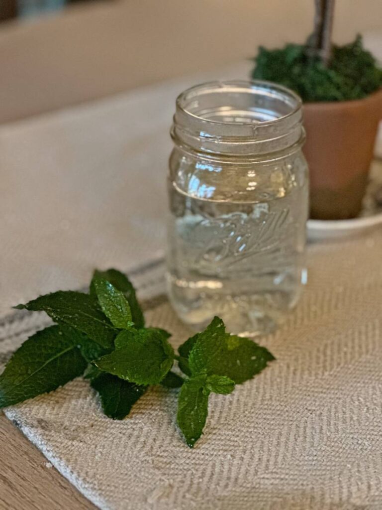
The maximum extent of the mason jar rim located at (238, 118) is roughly 2.7 inches.
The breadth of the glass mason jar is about 3.0 inches.
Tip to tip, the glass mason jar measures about 5.5 inches.
